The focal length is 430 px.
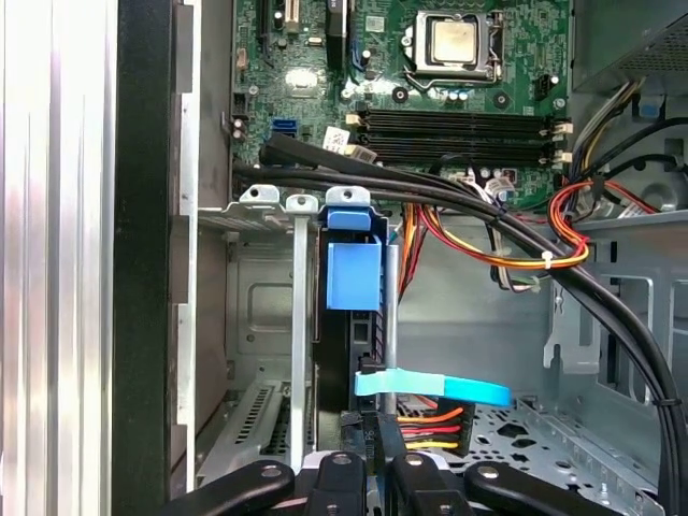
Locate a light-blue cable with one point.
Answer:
(430, 385)

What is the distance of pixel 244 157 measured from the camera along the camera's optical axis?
301 mm

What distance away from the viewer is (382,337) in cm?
17.6

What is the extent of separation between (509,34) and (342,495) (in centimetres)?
33.0

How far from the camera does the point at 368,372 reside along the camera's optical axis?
0.163 m

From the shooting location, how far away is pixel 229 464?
0.606 ft

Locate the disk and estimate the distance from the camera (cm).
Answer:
[354, 274], 16.5 cm

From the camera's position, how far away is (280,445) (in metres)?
0.216

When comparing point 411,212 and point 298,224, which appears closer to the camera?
point 298,224

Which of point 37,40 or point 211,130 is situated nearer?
point 211,130

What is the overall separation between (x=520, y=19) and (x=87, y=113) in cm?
32.7

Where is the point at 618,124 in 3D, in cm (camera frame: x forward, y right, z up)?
(31.8, 20.7, 10.5)

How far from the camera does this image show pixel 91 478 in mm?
318

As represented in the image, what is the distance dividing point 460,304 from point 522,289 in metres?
0.053

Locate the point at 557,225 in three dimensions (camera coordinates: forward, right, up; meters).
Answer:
(0.273, 0.137, 0.025)

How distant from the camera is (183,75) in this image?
15.1cm

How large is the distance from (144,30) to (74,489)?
335 millimetres

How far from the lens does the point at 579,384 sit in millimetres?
293

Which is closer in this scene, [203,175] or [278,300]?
[203,175]
